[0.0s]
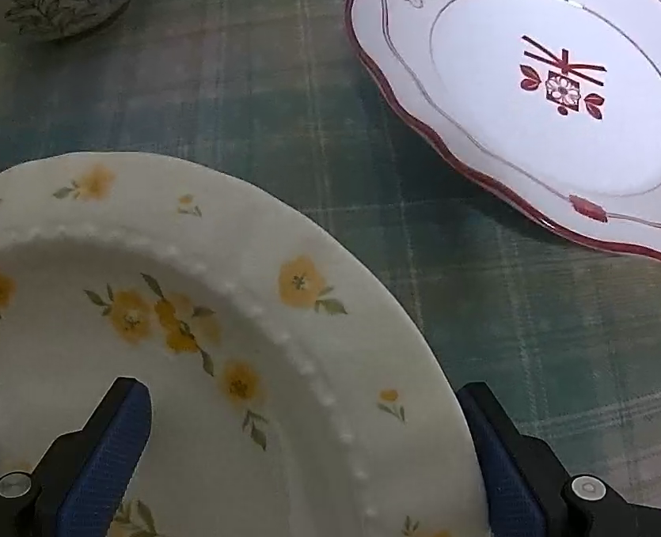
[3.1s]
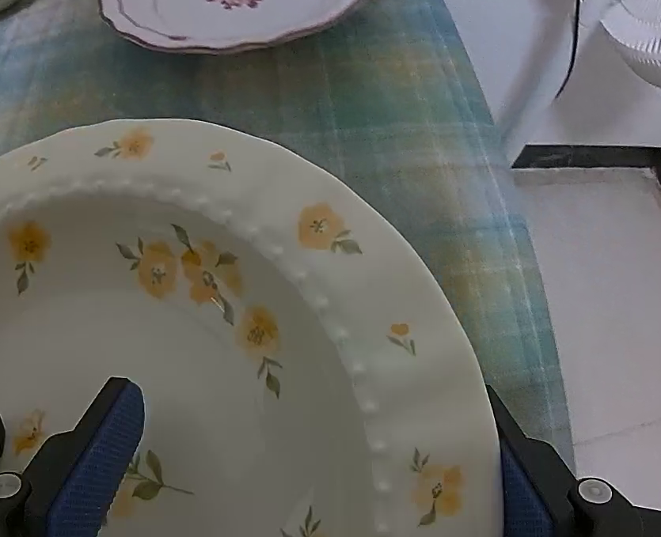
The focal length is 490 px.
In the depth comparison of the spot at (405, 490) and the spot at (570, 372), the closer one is the spot at (405, 490).
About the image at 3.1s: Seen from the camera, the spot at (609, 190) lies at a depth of one hundred seven centimetres.
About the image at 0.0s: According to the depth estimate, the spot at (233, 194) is eleven centimetres from the camera.
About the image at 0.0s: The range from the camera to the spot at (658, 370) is thirteen centimetres.
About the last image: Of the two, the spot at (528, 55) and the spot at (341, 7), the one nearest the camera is the spot at (341, 7).
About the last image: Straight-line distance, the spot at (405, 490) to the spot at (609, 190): one hundred twenty-two centimetres.
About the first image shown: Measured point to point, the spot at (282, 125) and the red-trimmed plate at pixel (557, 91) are eleven centimetres apart.
